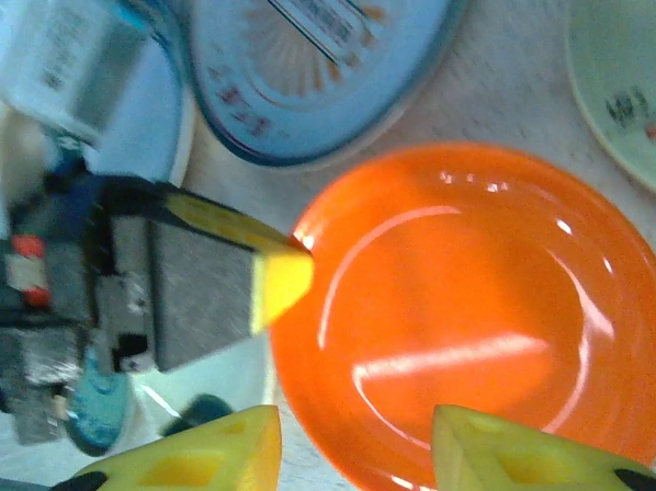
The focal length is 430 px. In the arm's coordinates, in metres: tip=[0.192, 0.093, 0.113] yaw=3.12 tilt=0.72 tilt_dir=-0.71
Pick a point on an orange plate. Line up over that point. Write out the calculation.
Orange plate: pixel (479, 330)
Going straight down, the gripper lands at: (488, 346)
Gap right in the picture ≈ -0.003 m
Gap up in the picture ≈ 0.006 m
Picture right, in the arm's axes = (cos(yaw), sin(yaw)) = (cos(3.12), sin(3.12)) = (-1.000, 0.022)
Picture up, in the arm's axes = (-sin(yaw), cos(yaw)) = (-0.022, -1.000)
Move = gap right · picture right + gap up · picture up = -0.003 · (-1.000, 0.022) + 0.006 · (-0.022, -1.000) = (0.003, -0.006) m
Goal = tip + move = (0.192, 0.093) + (0.003, -0.006) = (0.195, 0.087) m
Distance to move = √(0.003² + (-0.006)²) = 0.007 m
Already lined up (within 0.02 m)? 0.007 < 0.02, so yes
